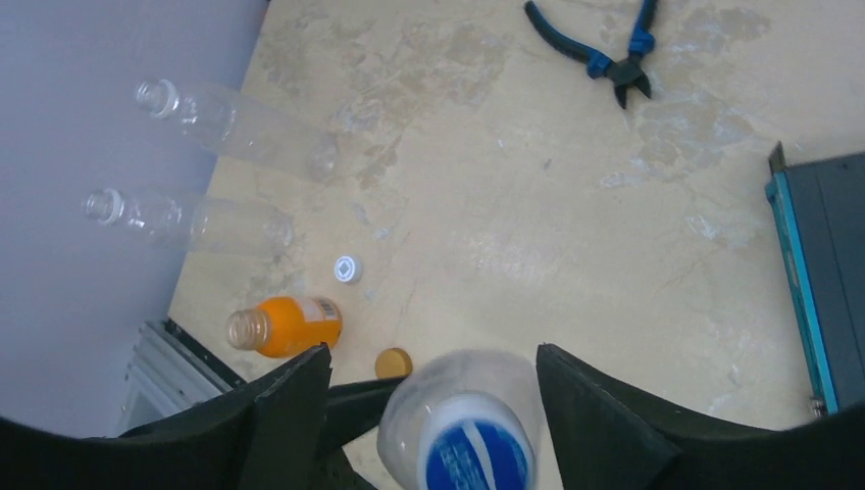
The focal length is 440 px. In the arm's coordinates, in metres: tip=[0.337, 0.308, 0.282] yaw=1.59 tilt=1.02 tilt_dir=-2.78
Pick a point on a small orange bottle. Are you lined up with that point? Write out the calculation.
Small orange bottle: pixel (290, 324)
Spot straight below the gripper: (587, 345)
Offset right in the picture ≈ -0.272 m
Offset up in the picture ≈ 0.023 m
Picture right, in the arm's axes = (cos(yaw), sin(yaw)) = (cos(1.59), sin(1.59)) = (-0.019, 1.000)
Picture up, in the arm's axes = (-sin(yaw), cos(yaw)) = (-1.000, -0.019)
Move = offset right · picture right + offset up · picture up = -0.272 · (-0.019, 1.000) + 0.023 · (-1.000, -0.019) = (-0.018, -0.272) m
New position = tip + move = (0.337, 0.308) + (-0.018, -0.272) = (0.319, 0.036) m
Distance to move = √((-0.018)² + (-0.272)²) = 0.273 m
Lined up (within 0.02 m)? 0.273 ≥ 0.02, so no
